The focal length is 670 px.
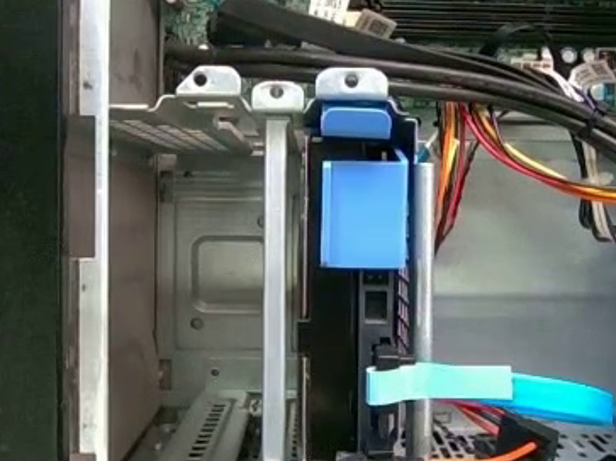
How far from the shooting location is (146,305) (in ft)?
0.962

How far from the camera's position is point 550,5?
0.291m

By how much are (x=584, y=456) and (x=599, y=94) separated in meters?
0.160

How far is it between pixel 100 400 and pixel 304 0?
207mm

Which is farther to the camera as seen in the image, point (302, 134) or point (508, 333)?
point (508, 333)

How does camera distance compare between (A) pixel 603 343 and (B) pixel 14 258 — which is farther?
(A) pixel 603 343

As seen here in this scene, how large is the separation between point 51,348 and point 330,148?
0.078 meters

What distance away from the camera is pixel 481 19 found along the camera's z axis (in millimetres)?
292

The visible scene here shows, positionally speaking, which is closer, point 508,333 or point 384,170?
point 384,170

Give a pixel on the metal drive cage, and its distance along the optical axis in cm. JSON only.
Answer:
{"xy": [214, 124], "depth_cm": 20.3}

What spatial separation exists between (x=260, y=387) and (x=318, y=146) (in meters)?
0.181

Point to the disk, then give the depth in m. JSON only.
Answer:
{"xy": [362, 211], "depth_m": 0.162}

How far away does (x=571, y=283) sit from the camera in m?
0.320

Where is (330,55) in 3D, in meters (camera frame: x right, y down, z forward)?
(0.008, -0.061, 0.231)

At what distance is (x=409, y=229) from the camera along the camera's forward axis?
6.78 inches

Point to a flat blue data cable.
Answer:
(492, 390)

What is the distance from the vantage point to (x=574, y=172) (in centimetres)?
30.9

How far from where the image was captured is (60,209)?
146 millimetres

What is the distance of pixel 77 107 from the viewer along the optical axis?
151 millimetres

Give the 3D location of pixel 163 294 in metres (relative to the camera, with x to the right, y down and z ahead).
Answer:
(-0.067, 0.029, 0.317)
